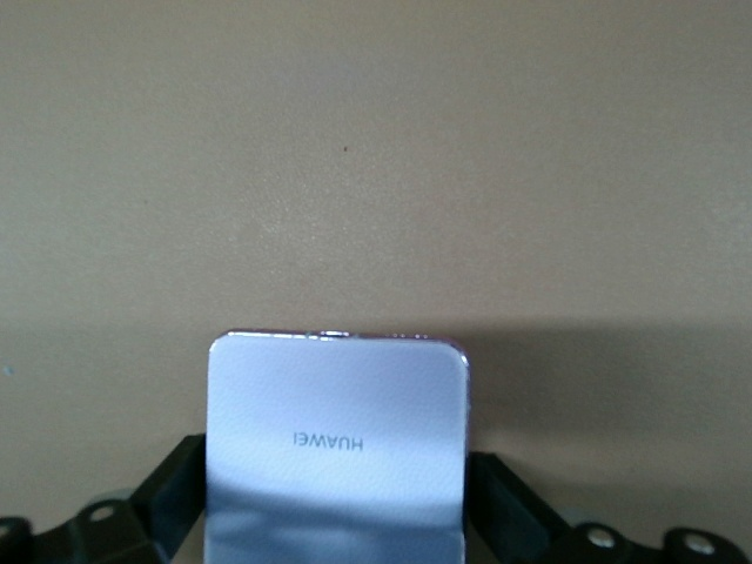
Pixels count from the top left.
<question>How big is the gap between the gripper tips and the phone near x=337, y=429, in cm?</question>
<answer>4.3</answer>
